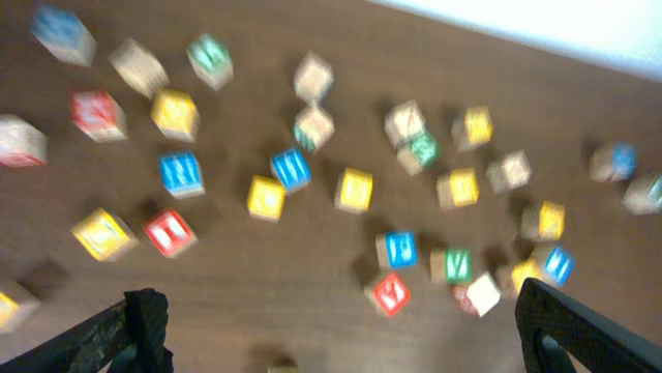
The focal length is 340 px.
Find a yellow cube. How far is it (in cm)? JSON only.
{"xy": [267, 191], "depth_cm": 32.8}
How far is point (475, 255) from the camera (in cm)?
39.2
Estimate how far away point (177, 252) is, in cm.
32.6
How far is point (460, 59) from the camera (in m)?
0.449
